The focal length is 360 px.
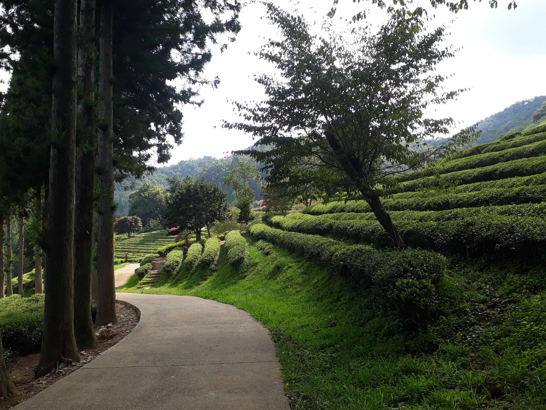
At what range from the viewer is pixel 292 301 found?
865 cm

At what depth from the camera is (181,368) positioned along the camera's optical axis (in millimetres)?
4756

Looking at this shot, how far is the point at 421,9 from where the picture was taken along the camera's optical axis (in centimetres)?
572

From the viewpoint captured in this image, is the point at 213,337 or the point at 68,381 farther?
the point at 213,337

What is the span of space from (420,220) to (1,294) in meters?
16.5

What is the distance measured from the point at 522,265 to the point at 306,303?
444 centimetres

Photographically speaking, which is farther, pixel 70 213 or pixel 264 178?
pixel 264 178

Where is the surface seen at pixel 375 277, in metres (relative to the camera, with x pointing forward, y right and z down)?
(5.36, 1.54, 1.08)

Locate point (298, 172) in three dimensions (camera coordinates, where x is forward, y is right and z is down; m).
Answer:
(7.44, 0.54, -0.67)

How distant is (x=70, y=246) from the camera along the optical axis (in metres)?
5.18

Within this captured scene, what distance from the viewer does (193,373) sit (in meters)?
4.52

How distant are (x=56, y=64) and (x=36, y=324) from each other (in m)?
4.24

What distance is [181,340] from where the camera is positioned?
623 cm

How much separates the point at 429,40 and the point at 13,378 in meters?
8.65

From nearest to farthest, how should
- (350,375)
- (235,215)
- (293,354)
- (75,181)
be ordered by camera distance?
1. (350,375)
2. (293,354)
3. (75,181)
4. (235,215)

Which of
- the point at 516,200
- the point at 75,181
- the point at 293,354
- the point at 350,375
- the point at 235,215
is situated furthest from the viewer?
the point at 235,215

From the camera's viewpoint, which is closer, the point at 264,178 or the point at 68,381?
the point at 68,381

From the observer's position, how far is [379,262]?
603 centimetres

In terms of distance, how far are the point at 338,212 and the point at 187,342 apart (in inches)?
454

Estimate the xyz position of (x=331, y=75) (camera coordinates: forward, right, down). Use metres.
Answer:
(6.79, 1.12, -2.44)

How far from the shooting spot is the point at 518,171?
10.9 metres

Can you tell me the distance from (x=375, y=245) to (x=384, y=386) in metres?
5.69

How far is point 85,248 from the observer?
664 cm
